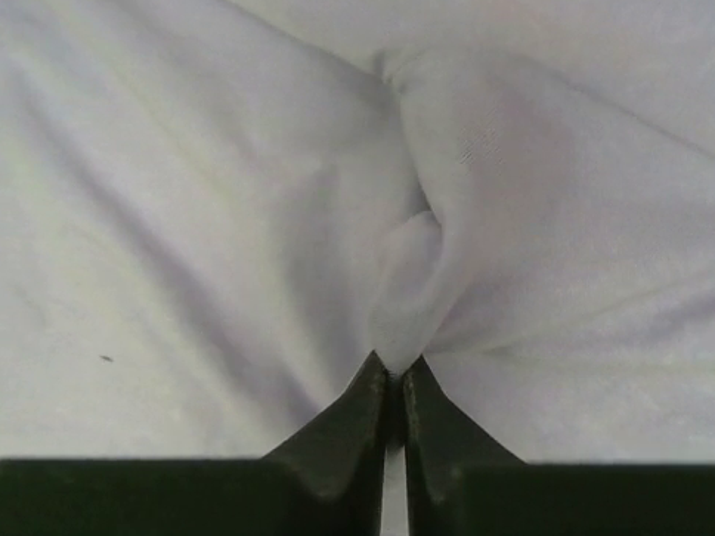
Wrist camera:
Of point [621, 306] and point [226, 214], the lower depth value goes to point [621, 306].
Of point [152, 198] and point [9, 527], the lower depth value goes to point [9, 527].
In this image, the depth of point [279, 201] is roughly 18.8 cm.
